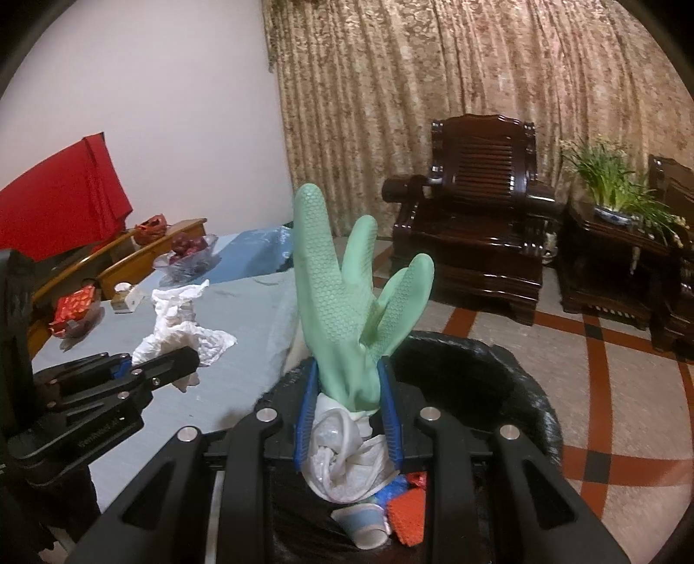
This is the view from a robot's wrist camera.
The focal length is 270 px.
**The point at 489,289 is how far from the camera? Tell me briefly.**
Estimated at 111.6 centimeters.

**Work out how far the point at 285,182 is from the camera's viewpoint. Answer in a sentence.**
I'd estimate 253.1 centimeters.

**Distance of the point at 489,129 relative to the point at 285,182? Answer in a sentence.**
It comes to 200.0 centimeters.

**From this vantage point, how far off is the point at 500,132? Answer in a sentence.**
It's roughly 122.7 centimeters from the lens.

